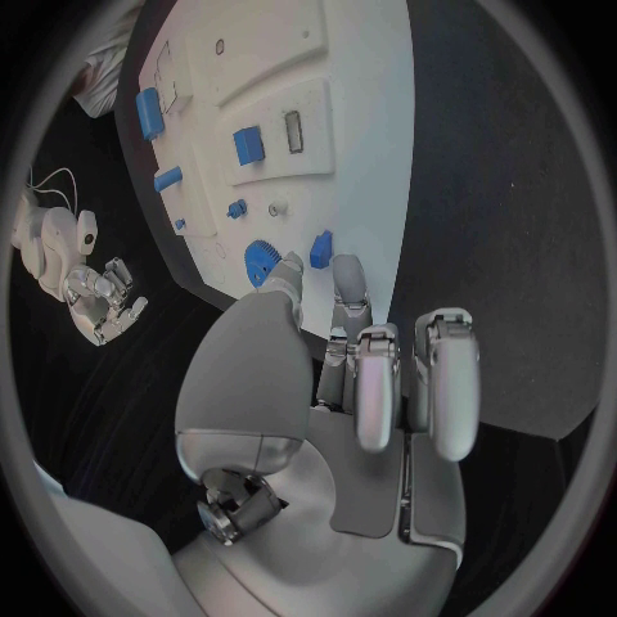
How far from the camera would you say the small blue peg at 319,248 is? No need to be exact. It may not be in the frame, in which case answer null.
5 in.
